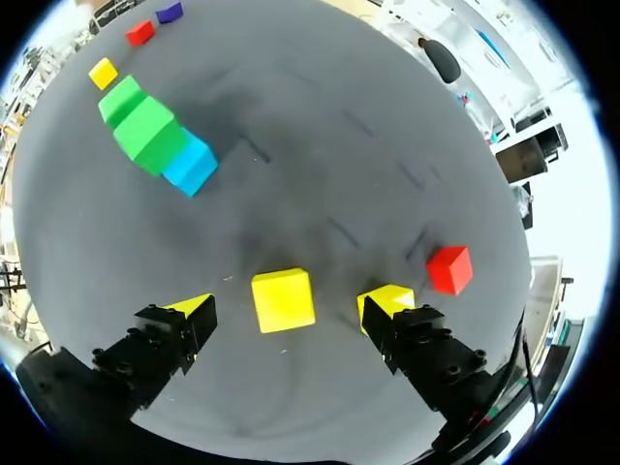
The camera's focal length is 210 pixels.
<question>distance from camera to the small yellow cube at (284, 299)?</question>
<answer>Close to 4.1 in.</answer>
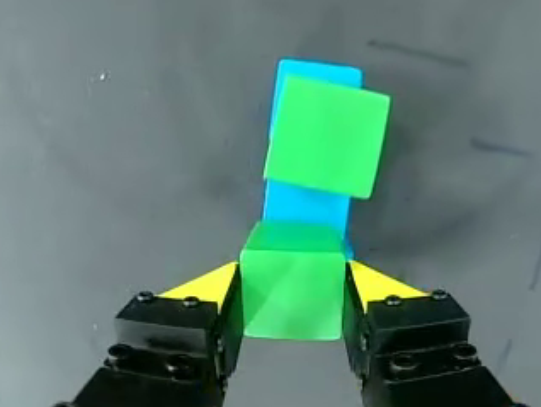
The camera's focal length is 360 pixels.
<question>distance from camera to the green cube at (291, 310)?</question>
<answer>Close to 3.9 in.</answer>
